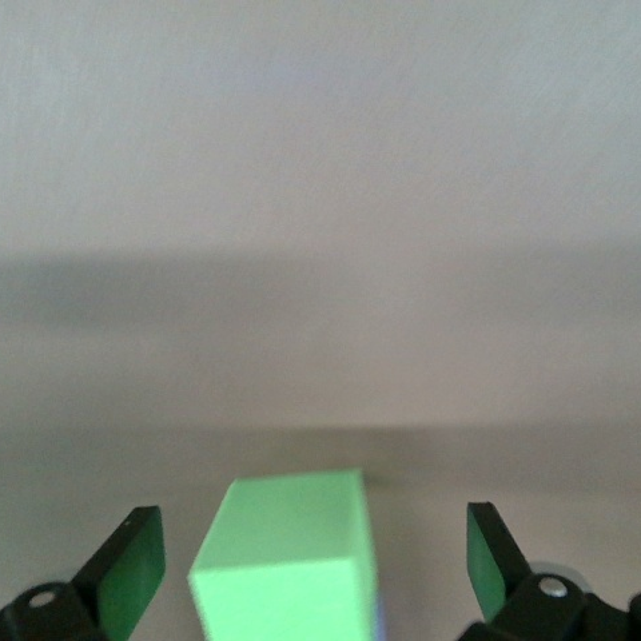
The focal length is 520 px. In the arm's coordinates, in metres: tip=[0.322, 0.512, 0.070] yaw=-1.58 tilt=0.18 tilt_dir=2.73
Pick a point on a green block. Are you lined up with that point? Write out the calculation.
Green block: pixel (285, 564)
Where the gripper would land: (337, 409)
Offset right in the image ≈ -0.012 m
Offset up in the image ≈ -0.024 m
Image right, in the arm's axes = (cos(yaw), sin(yaw)) = (cos(-1.58), sin(-1.58)) = (-0.009, -1.000)
Image up, in the arm's axes = (-sin(yaw), cos(yaw)) = (1.000, -0.009)
Move = offset right · image right + offset up · image up = -0.012 · (-0.009, -1.000) + (-0.024) · (1.000, -0.009) = (-0.024, 0.012) m
Goal = tip + move = (0.322, 0.512) + (-0.024, 0.012) = (0.298, 0.524) m
Length of the move = √((-0.024)² + 0.012²) = 0.027 m
Lined up (within 0.02 m)? 0.027 ≥ 0.02, so no
